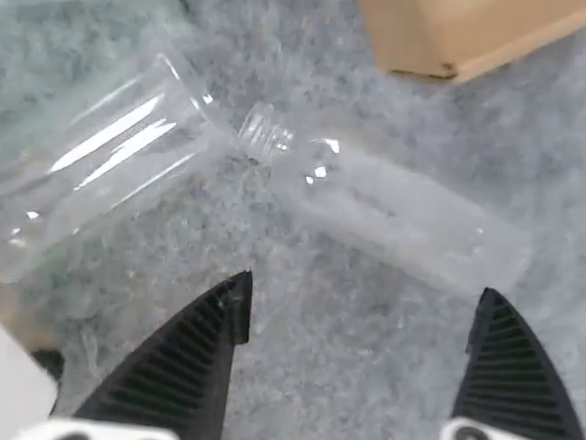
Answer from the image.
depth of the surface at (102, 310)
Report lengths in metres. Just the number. 0.194
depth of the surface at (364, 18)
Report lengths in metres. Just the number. 0.166
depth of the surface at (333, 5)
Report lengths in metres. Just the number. 0.165
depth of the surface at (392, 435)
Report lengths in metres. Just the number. 0.244
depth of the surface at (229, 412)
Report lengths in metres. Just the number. 0.223
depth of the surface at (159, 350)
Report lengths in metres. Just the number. 0.098
